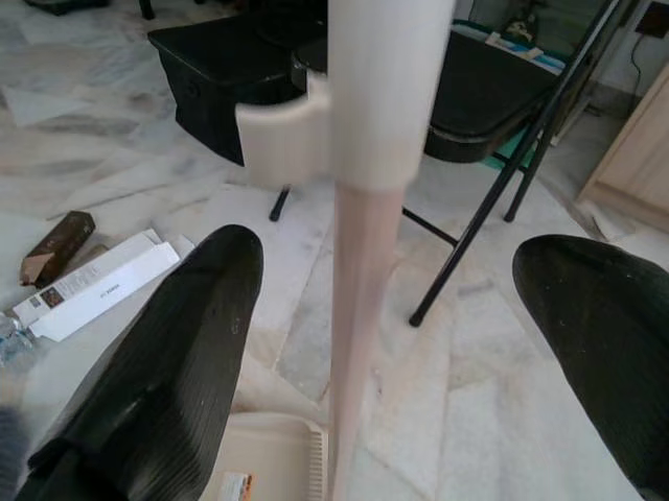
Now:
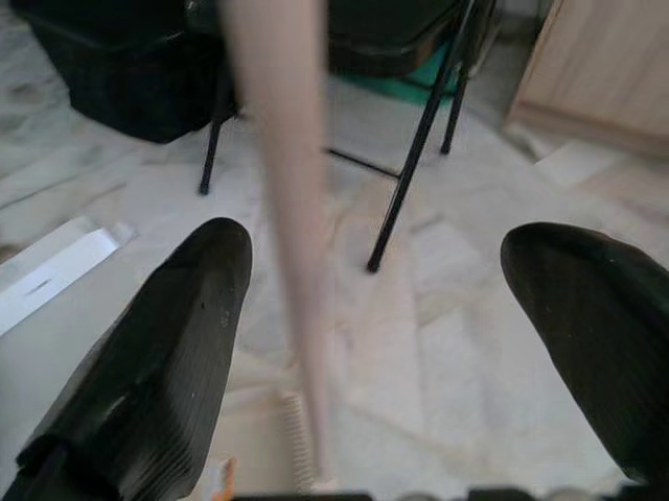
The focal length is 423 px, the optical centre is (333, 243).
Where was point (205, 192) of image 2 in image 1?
[275, 218]
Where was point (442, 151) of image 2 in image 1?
[506, 219]
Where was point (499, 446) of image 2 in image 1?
out of view
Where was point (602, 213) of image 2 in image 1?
hidden
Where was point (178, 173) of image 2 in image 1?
[254, 197]
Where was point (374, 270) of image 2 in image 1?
[417, 324]
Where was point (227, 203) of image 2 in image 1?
[292, 231]
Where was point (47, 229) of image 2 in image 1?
[137, 227]
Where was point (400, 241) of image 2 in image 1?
[447, 300]
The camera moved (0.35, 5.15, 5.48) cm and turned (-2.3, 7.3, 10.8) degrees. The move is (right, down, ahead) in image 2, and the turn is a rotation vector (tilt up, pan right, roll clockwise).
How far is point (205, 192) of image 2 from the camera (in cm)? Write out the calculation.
Match in image 1: (275, 218)
Lens distortion: small
With the camera's turn undone = (275, 218) rotated by (2.3, -7.3, -10.8) degrees = (213, 217)
Shift in y = 217 - 192 = 25 px
Pixels from centre = 217 - 243 = -26 px
Depth = (focal length * move down - pixels from centre * move ahead) / shift = (423 * 5.15 - (-26) * 5.48) / 25 = (2178.45 - (-142.48)) / 25 = 2320.93 / 25 = 92.8 cm
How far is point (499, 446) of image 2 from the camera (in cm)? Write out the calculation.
Match in image 1: out of view, so can't triangulate
Depth by eye ≈ 63.4 cm
